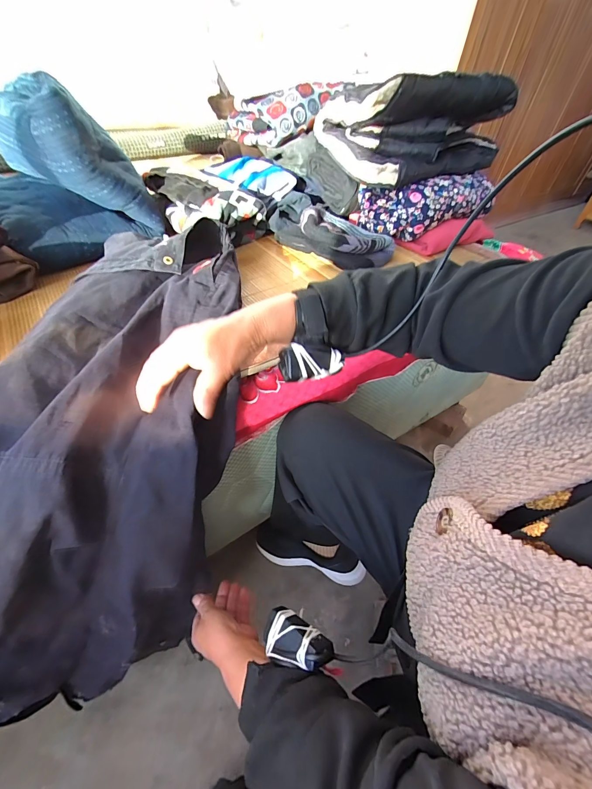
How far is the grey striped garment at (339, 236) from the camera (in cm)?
70.0
